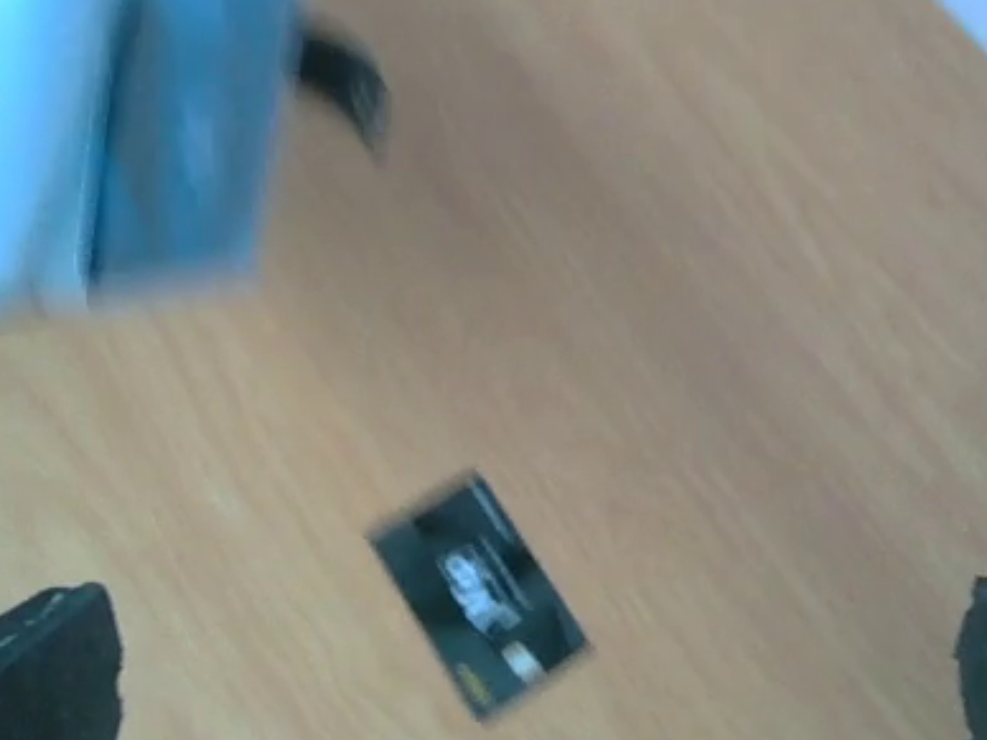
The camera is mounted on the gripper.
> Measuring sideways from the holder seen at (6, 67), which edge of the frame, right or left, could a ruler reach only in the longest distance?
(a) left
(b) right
(b)
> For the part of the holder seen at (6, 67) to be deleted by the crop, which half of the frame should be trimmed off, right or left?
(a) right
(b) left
(b)
